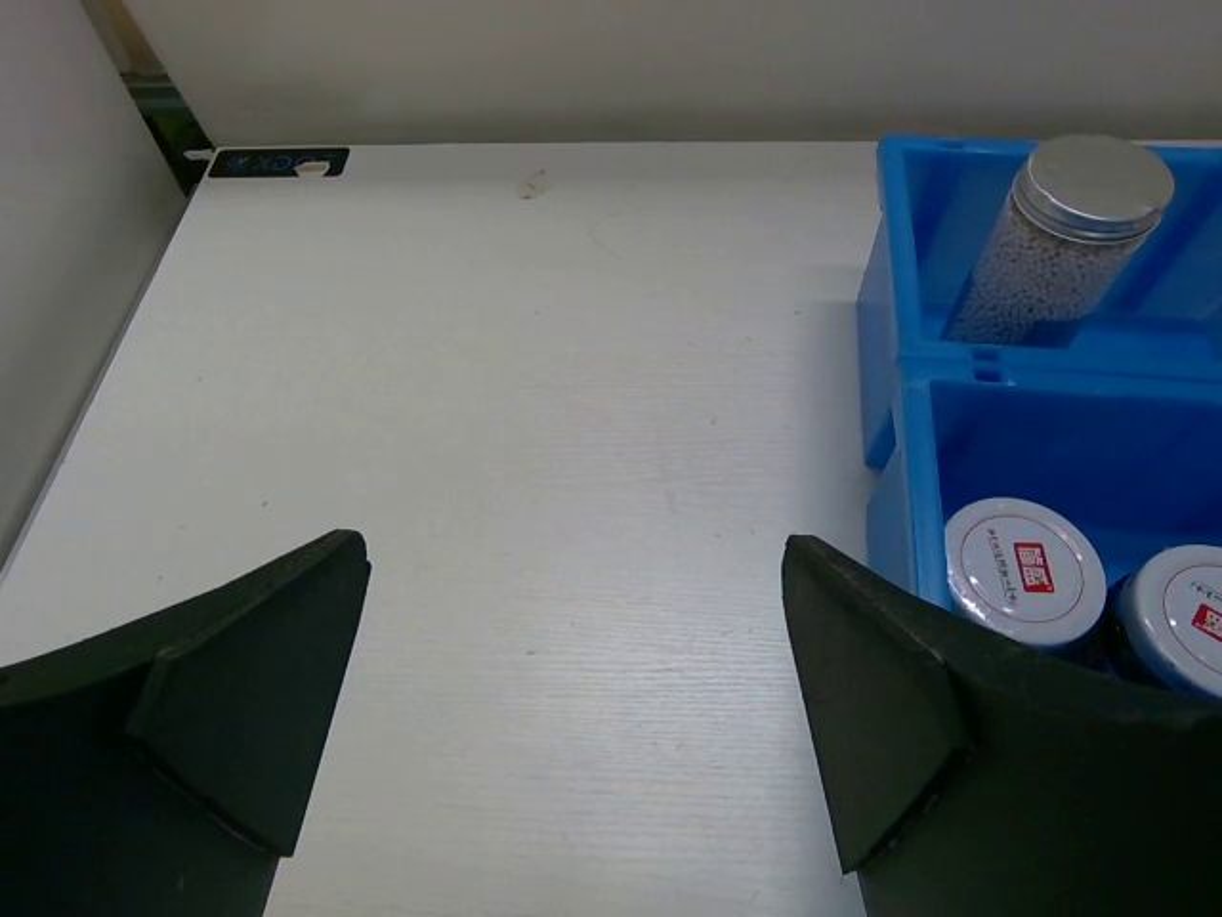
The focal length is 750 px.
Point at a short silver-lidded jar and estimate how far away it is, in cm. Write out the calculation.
Location: (1089, 199)
Edges: (999, 219), (1114, 276)
Size in the image = √((1114 - 999)² + (276 - 219)²) = 128 px
Real size ≈ 5.4 cm
Distance = focal length · real size / size in the image = 750 · 5.4 / 128 = 31.6 cm
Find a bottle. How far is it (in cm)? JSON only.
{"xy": [1024, 574], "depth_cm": 28.2}
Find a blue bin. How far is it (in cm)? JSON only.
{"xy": [1156, 329], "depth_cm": 45.4}
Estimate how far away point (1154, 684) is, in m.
0.272
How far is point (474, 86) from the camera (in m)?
0.565
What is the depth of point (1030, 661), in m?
0.084
